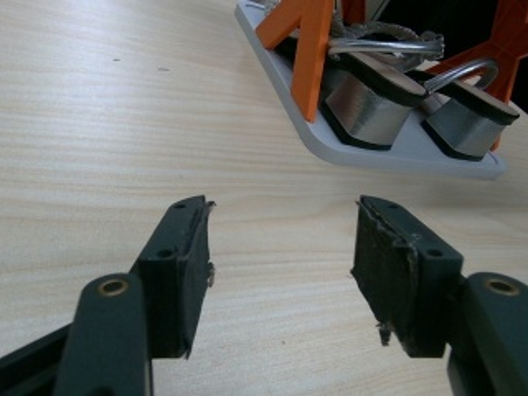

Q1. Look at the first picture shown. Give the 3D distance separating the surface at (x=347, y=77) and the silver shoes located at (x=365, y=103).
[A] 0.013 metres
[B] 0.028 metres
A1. [B] 0.028 metres

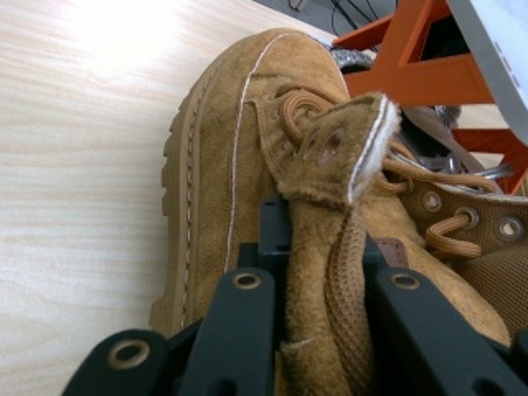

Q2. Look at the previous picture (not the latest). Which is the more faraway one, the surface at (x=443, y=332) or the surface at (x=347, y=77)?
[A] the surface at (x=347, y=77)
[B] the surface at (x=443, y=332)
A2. [A] the surface at (x=347, y=77)

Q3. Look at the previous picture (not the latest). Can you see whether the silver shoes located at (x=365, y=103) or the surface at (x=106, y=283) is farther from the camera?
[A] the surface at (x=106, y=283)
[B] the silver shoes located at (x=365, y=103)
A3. [B] the silver shoes located at (x=365, y=103)

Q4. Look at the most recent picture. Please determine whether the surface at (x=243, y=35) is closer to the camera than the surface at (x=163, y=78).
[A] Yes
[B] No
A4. [B] No

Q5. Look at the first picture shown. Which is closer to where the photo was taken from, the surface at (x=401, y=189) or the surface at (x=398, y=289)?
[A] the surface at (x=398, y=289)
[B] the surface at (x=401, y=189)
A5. [A] the surface at (x=398, y=289)

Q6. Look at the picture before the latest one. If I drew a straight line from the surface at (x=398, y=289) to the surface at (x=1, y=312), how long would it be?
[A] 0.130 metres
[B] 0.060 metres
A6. [A] 0.130 metres

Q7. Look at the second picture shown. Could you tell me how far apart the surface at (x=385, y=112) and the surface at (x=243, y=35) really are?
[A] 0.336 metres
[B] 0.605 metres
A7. [A] 0.336 metres

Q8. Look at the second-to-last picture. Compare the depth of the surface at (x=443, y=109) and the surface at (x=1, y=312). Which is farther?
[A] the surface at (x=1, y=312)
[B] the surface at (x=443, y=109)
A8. [B] the surface at (x=443, y=109)

